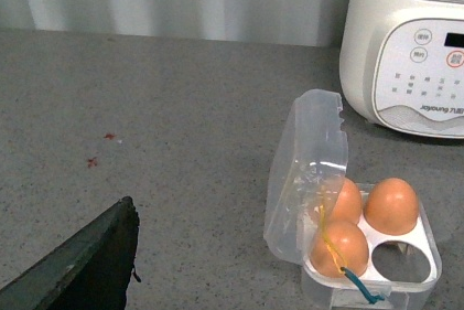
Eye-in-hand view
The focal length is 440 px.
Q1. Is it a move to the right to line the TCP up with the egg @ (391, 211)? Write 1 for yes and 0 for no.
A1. 1

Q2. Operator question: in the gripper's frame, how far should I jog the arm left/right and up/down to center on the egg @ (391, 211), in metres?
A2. right 0.080 metres, down 0.160 metres

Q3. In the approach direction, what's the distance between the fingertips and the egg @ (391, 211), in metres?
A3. 0.182 metres

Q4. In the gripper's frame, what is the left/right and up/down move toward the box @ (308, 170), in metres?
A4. right 0.008 metres, down 0.074 metres

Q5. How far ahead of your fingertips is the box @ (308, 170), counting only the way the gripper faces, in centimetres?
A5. 11.8 centimetres

